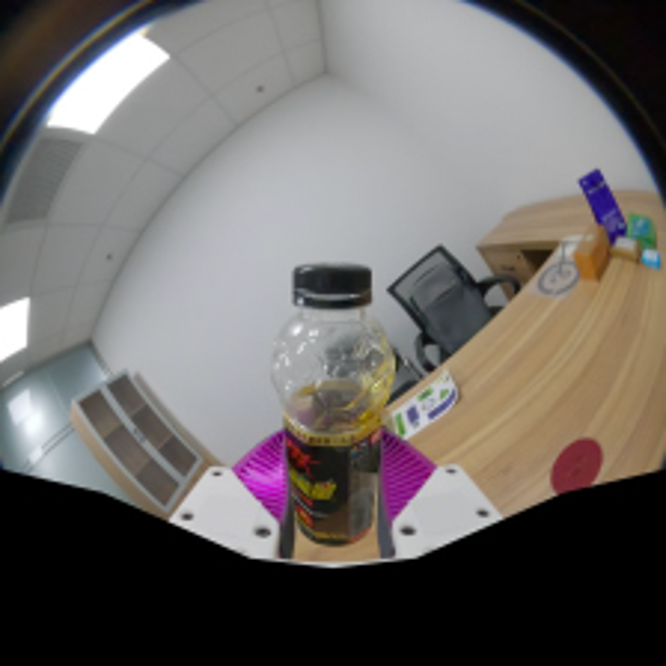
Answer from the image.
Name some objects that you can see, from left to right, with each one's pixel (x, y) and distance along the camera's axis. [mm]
black office chair: [438, 292], 1225 mm
white green packet: [441, 393], 581 mm
wooden cabinet: [500, 260], 1148 mm

